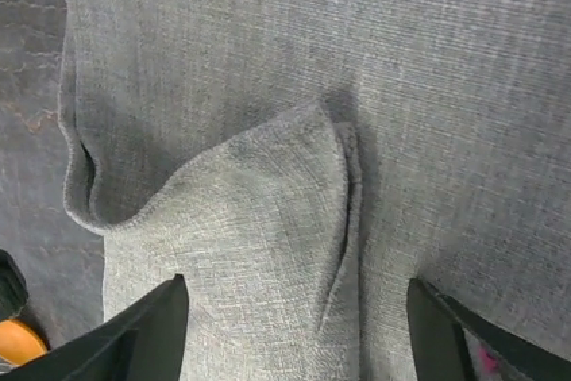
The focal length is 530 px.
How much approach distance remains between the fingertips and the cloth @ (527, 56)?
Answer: 0.9 inches
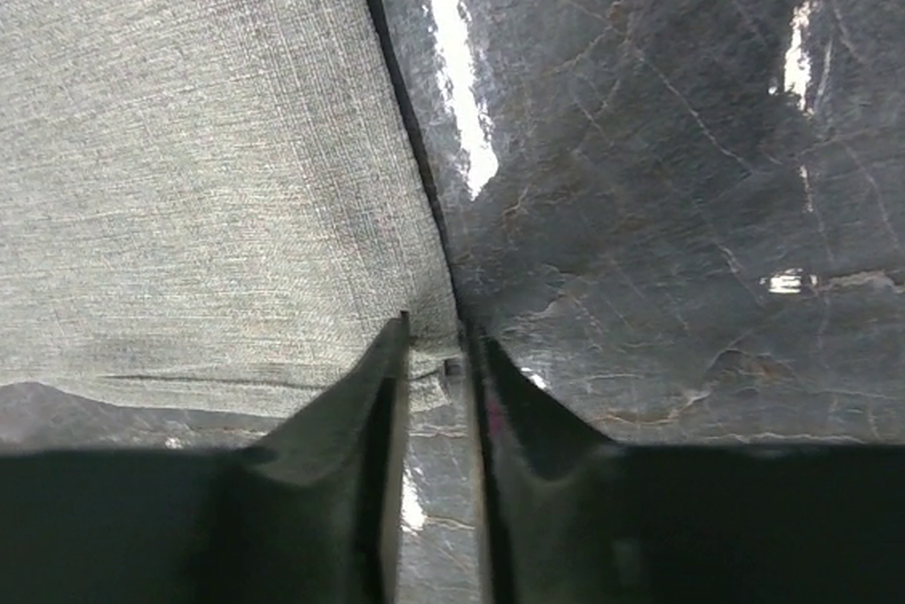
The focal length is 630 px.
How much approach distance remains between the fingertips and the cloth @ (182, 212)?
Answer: 1.4 inches
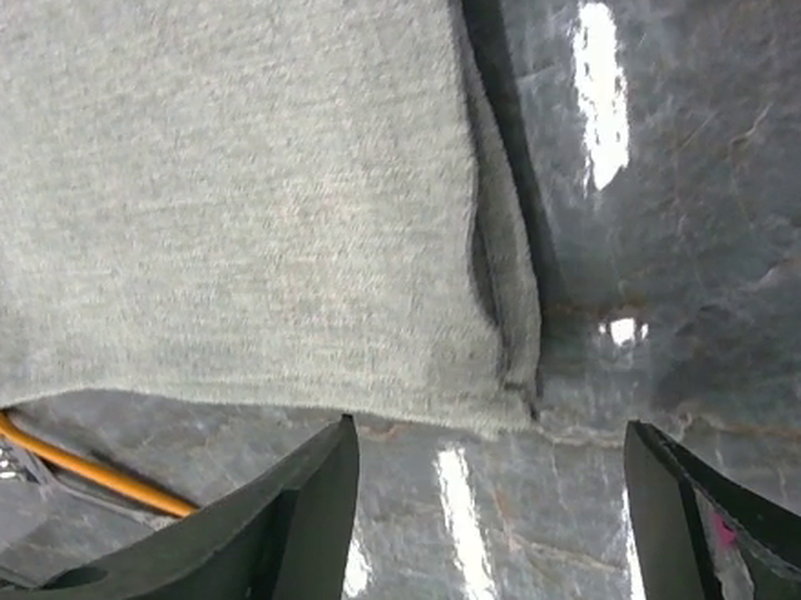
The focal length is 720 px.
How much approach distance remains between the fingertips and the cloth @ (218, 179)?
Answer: 2.7 inches
